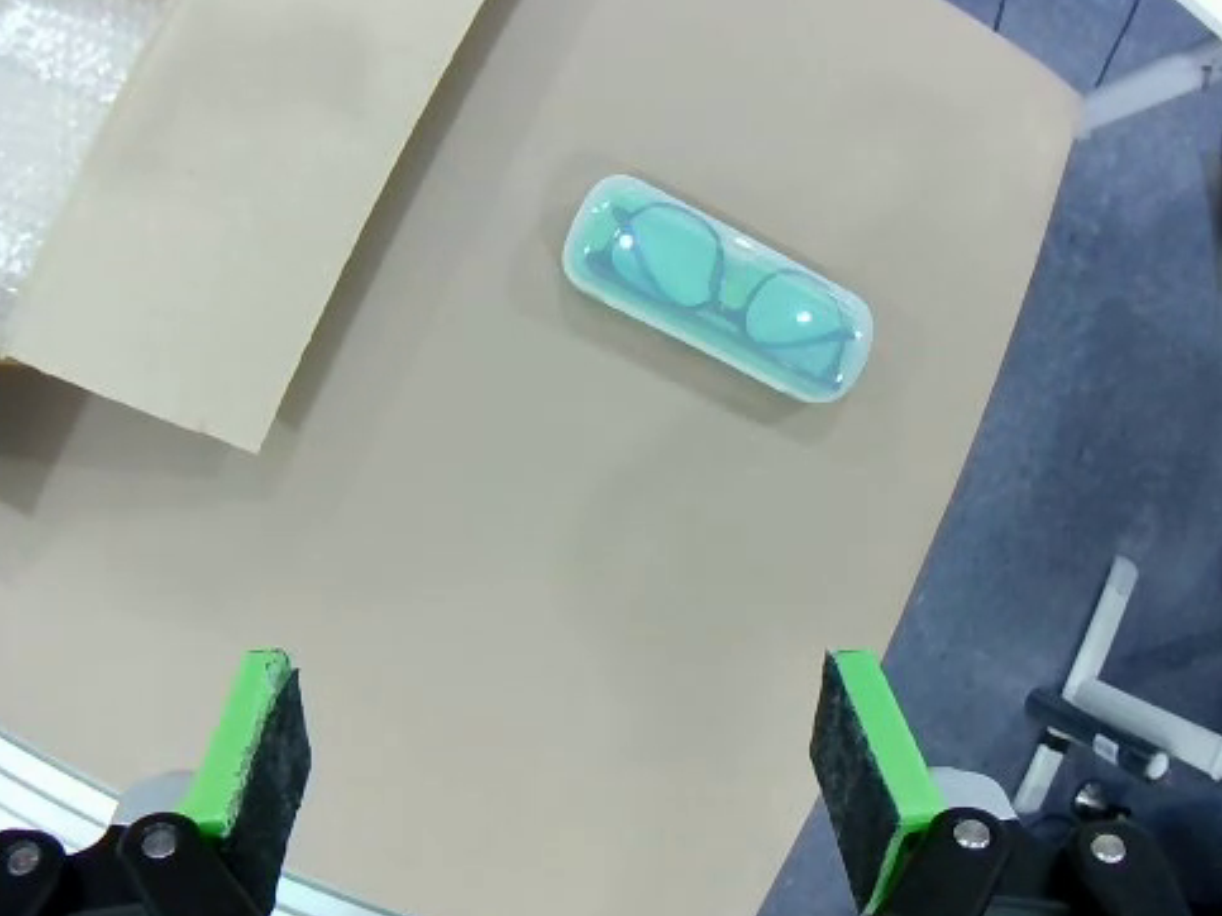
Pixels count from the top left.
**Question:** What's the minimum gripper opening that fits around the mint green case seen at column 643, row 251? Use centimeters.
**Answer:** 6.1 cm, roughly.

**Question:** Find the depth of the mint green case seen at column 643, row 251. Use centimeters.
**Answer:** 43.1 cm or so.

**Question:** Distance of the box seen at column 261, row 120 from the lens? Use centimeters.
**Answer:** I'd say 35.8 cm.

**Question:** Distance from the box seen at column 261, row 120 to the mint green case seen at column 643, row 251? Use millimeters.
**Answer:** They're about 188 mm apart.

